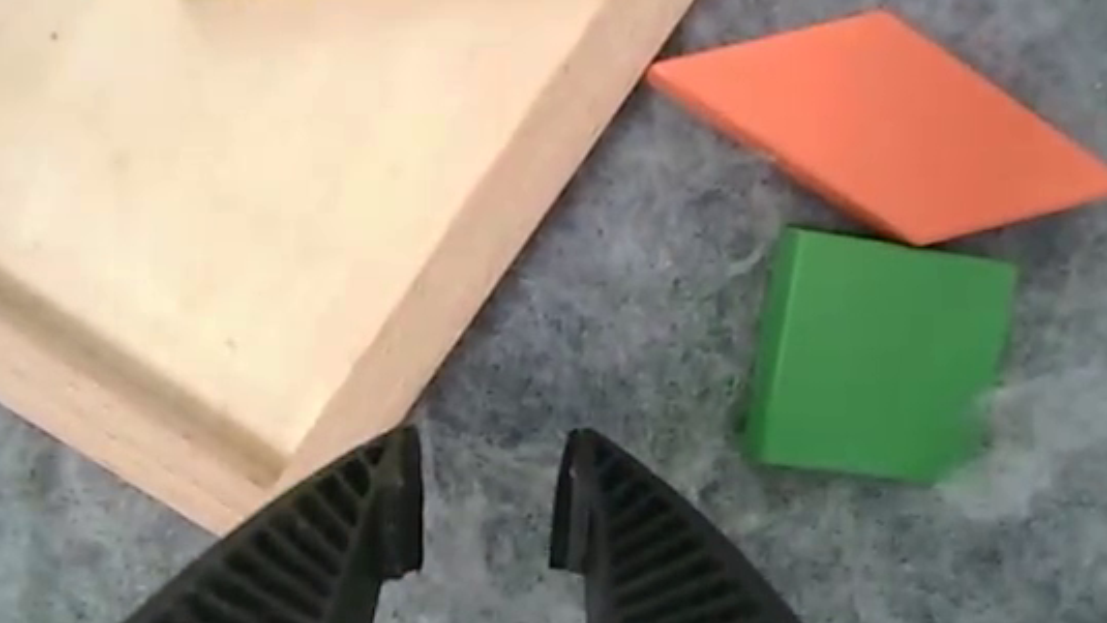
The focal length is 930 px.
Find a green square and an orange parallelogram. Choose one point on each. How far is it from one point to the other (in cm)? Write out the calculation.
Green square: at (880, 348), depth ~ 14.0 cm
Orange parallelogram: at (880, 127), depth ~ 13.6 cm
Offset across the image ~ 3.2 cm
Depth offset = 14.0 - 13.6 = 0.4 cm
Distance = sqrt(offset across the image**2 + depth offset**2) = sqrt(3.2**2 + 0.4**2) = 3.2 cm
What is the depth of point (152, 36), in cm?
13.3
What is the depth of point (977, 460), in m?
0.139
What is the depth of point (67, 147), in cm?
13.4
